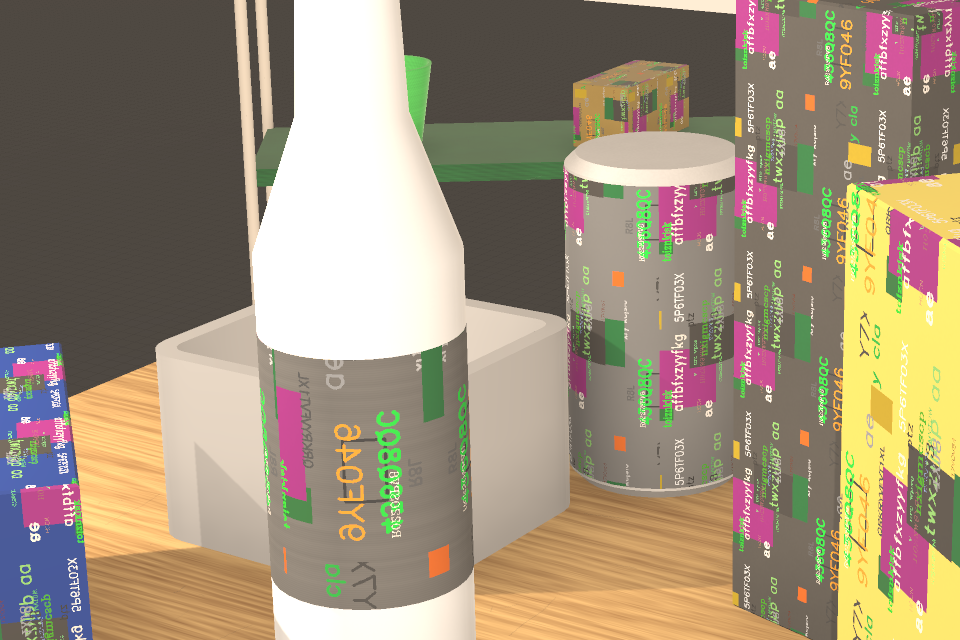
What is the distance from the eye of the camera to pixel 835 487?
697 mm

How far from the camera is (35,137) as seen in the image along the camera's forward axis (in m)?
4.566

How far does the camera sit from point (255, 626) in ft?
2.434

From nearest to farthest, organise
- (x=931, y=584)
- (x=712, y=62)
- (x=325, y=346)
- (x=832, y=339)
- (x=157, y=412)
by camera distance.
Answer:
(x=931, y=584)
(x=325, y=346)
(x=832, y=339)
(x=157, y=412)
(x=712, y=62)

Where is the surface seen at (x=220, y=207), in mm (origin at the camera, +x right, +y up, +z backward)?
(-451, 195, -4012)

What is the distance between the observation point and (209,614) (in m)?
0.752

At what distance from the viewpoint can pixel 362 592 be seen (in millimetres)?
655

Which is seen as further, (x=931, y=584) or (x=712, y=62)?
(x=712, y=62)

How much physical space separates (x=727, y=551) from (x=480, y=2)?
5165 millimetres

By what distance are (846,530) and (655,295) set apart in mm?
293

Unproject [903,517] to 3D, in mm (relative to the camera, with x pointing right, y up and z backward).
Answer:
(90, -42, -489)

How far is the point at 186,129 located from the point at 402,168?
4.016 metres

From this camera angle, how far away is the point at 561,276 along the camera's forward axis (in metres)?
3.560

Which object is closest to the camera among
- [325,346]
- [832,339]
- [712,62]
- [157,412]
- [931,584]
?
[931,584]

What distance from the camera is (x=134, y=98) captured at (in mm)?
4888

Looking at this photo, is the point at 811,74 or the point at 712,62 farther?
the point at 712,62

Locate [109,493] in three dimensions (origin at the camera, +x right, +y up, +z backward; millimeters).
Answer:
(-137, -64, -855)

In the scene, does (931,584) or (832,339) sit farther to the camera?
(832,339)

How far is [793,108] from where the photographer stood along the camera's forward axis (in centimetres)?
67.7

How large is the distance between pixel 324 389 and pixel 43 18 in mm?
5358

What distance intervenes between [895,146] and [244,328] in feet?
0.906

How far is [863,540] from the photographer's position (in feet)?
1.681

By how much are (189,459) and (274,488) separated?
14.1cm
